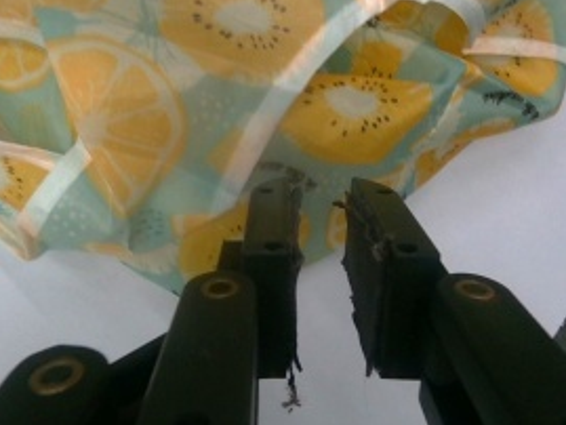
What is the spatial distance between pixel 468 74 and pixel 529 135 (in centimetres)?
10.8

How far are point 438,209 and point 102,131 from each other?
15.2cm

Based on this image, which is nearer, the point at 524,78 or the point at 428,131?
the point at 428,131

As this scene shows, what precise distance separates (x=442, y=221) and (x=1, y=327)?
0.605 feet

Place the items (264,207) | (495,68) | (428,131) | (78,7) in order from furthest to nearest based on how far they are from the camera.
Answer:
(495,68) → (428,131) → (78,7) → (264,207)

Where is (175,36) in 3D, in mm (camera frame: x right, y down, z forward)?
(-30, -49, 124)

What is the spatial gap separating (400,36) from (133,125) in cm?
9.1

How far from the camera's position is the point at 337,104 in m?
0.139

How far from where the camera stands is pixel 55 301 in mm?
166

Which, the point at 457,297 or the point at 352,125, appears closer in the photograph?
the point at 457,297

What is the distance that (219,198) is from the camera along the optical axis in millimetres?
143

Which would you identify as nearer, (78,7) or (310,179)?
(78,7)

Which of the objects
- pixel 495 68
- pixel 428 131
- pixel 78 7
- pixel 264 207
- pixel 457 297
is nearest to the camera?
pixel 457 297

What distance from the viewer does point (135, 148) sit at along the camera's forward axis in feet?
0.416

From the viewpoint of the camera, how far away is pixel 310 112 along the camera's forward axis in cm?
13.7

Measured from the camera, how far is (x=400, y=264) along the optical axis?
0.077m

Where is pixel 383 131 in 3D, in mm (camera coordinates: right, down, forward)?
(31, -25, 140)

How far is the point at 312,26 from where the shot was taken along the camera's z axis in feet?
0.437

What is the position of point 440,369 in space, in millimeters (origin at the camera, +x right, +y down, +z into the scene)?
(25, 24, 73)

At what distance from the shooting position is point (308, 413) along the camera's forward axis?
184 millimetres

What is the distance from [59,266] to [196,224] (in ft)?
0.205

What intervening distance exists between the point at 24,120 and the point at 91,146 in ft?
0.134

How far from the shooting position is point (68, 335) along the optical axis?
16.6 centimetres
